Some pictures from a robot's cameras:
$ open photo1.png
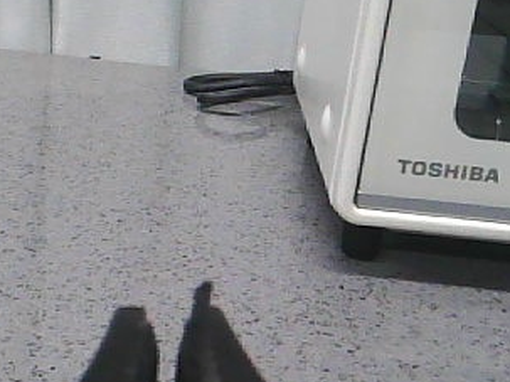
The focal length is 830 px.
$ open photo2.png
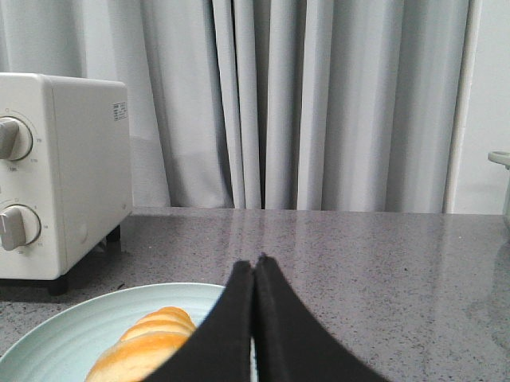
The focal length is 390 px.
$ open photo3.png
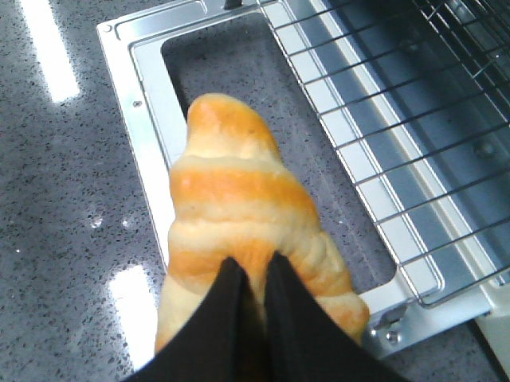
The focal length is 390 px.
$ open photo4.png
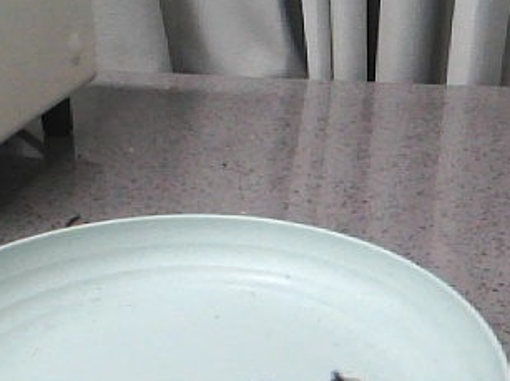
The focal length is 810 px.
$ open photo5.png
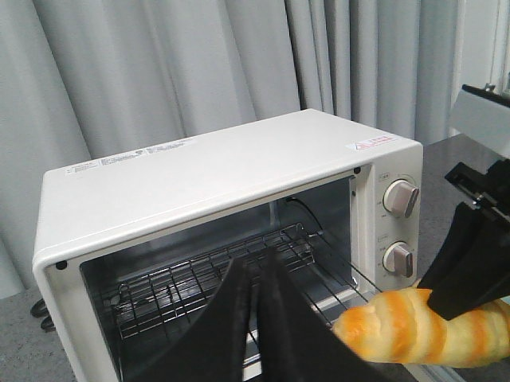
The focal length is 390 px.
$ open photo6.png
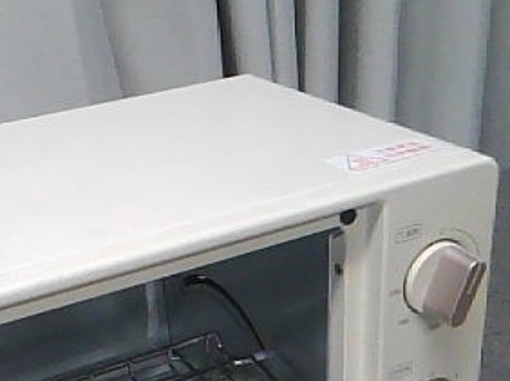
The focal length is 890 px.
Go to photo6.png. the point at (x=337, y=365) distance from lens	0.414 m
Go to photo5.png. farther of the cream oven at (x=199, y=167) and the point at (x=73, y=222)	the cream oven at (x=199, y=167)
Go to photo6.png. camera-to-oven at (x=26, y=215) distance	0.359 m
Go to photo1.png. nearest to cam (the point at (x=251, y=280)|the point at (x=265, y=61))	the point at (x=251, y=280)
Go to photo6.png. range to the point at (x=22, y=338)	0.515 m
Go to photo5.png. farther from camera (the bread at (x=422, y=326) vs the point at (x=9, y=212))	the point at (x=9, y=212)
